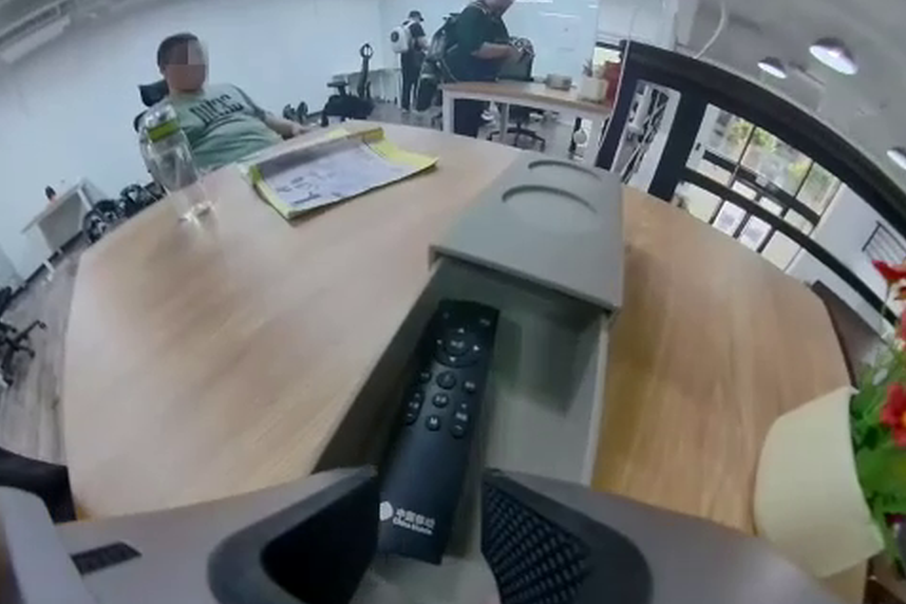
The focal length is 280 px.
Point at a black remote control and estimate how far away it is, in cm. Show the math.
Location: (441, 413)
Edges: (400, 421), (474, 438)
Size in the image = √((474 − 400)² + (438 − 421)²) = 76 px
Physical size ≈ 3.9 cm
Depth = focal length × physical size / size in the image = 280 × 3.9 / 76 = 14.4 cm
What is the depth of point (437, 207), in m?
0.34
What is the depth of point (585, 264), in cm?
15.9
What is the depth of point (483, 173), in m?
0.41
